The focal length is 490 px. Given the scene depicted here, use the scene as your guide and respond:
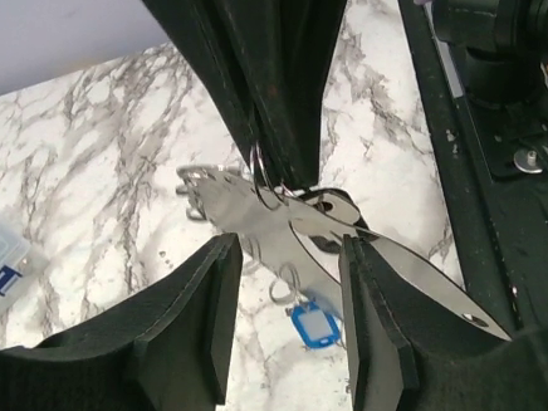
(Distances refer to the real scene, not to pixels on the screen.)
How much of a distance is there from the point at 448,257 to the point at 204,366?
31.6 cm

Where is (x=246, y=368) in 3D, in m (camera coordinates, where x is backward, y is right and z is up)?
(-0.393, -0.020, -0.128)

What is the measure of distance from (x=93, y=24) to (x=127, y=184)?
317 mm

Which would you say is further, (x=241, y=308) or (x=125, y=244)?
(x=125, y=244)

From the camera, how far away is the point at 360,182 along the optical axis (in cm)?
45.5

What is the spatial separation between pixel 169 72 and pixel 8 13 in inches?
10.71

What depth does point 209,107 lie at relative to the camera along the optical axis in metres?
0.605

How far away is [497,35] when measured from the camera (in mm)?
343

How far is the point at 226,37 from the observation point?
0.411 feet

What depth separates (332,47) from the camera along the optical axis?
0.508ft

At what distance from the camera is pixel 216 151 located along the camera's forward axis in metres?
0.554

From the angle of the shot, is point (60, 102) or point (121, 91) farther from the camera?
point (60, 102)

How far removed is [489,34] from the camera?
1.136ft

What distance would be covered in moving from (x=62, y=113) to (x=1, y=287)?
304mm

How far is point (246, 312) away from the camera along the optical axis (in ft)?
1.385

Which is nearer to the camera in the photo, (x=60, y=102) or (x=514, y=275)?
(x=514, y=275)

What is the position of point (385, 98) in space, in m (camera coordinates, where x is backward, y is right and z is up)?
(-0.505, 0.117, 0.112)

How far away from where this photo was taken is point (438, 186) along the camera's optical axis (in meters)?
0.421

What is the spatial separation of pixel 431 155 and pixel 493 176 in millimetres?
61

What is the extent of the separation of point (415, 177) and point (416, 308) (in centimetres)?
36.4

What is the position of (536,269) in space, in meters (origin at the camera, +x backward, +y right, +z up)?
(-0.351, 0.194, -0.048)

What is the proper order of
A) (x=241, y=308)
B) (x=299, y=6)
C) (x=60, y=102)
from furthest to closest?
(x=60, y=102), (x=241, y=308), (x=299, y=6)

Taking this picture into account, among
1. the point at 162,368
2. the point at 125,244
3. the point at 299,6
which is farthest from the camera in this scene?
the point at 125,244
